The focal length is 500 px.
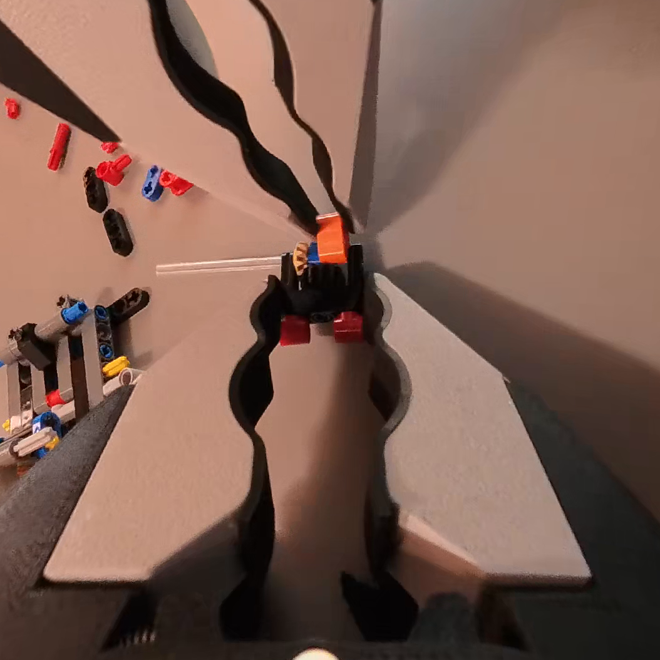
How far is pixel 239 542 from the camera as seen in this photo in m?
0.070

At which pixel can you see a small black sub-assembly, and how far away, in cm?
(320, 287), 14.6 cm

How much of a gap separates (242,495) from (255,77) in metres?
0.176

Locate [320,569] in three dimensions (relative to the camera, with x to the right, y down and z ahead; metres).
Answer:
(-0.003, 0.068, 0.141)

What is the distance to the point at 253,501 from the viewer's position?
71mm

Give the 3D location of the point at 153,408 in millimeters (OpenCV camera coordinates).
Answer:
(-31, 14, 87)

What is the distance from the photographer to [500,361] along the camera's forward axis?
134mm

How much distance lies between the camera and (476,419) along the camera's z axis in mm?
86

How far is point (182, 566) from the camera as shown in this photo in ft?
0.208

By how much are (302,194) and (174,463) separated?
0.274 feet

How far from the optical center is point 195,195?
7.77 inches

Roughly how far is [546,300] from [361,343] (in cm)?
5.2

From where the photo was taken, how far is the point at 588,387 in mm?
124

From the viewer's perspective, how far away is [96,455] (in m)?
0.078
